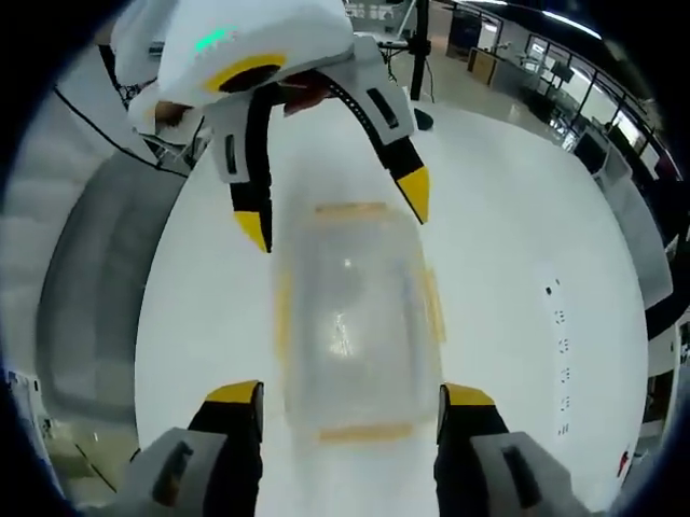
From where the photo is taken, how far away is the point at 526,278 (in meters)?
0.226

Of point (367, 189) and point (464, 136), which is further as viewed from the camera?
point (464, 136)

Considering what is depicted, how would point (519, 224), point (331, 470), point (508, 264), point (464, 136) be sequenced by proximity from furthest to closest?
point (464, 136)
point (519, 224)
point (508, 264)
point (331, 470)

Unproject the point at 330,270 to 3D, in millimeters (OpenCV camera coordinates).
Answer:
(-18, -5, 243)

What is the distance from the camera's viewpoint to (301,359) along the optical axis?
20.7cm

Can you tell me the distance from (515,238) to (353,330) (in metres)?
0.254

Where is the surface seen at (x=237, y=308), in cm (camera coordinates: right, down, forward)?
(-12.1, 3.7, 23.0)

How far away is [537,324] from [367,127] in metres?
0.281

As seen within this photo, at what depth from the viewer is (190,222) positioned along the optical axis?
287 millimetres

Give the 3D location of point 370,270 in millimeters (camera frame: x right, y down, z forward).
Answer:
(25, -5, 240)

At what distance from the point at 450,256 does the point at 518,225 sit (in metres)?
0.142

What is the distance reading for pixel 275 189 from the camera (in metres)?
0.298

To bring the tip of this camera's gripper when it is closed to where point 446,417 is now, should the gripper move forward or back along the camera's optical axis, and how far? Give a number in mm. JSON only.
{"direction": "back", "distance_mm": 59}

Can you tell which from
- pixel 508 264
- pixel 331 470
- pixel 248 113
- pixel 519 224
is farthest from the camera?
pixel 519 224

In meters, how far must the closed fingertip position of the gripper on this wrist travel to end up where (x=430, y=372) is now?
0.105

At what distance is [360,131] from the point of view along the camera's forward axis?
1.144 ft

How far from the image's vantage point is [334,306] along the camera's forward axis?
0.227 meters

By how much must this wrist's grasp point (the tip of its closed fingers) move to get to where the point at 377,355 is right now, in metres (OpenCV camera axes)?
(0.018, 0.021, 0.078)

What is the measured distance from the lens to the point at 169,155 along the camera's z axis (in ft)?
2.168

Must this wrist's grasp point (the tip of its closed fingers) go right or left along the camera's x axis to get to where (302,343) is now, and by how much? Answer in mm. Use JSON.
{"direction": "left", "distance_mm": 55}

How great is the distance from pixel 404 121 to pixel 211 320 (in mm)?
262

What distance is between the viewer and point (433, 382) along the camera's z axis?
0.191m

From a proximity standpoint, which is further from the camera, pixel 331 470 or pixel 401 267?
pixel 401 267

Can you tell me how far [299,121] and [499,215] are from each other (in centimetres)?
40.7

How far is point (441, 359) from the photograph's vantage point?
0.200 m

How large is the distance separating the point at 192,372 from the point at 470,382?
30.3 centimetres
